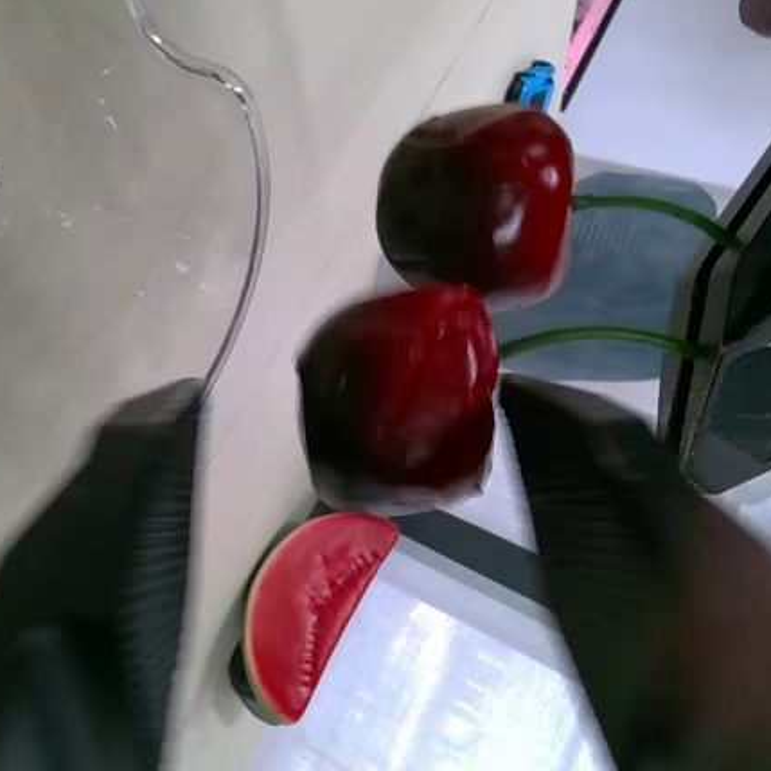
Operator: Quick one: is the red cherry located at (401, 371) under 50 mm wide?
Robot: yes
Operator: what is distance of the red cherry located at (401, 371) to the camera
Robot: It's roughly 81 mm from the lens.
